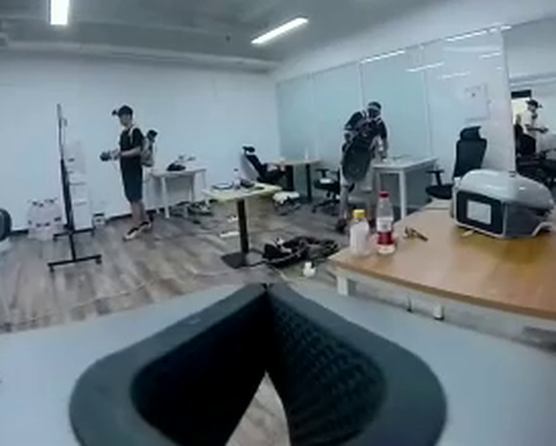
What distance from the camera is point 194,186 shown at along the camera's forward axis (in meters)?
5.605

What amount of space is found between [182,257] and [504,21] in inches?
187.46

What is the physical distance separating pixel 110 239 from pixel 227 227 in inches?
64.65

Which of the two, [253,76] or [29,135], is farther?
[253,76]

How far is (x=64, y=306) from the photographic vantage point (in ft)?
7.664

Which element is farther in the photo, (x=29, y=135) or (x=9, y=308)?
(x=29, y=135)

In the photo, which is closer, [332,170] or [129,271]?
[129,271]

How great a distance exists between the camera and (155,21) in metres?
4.226

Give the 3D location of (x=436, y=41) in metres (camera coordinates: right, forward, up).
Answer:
(2.267, 3.483, 2.394)

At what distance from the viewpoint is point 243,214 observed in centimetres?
313.4

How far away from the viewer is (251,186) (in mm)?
3091

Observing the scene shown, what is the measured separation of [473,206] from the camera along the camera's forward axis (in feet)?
3.831

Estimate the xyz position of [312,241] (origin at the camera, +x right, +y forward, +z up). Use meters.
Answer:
(0.364, 3.322, -0.198)

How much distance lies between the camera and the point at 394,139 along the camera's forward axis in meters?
4.402

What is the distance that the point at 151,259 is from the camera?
338.0 cm

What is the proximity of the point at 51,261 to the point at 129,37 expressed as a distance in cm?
360.3

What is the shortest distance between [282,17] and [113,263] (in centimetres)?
538.6

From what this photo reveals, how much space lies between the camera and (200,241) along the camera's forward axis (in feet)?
12.878

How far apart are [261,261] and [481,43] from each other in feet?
12.460

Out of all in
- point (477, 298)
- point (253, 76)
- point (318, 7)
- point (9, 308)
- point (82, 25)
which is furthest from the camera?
point (253, 76)

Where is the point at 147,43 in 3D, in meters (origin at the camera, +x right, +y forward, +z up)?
(-2.230, 4.291, 2.886)

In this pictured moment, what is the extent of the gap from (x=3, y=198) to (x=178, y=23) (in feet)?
13.571

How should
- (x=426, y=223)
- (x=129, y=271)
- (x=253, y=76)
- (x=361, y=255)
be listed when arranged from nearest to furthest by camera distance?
1. (x=361, y=255)
2. (x=426, y=223)
3. (x=129, y=271)
4. (x=253, y=76)
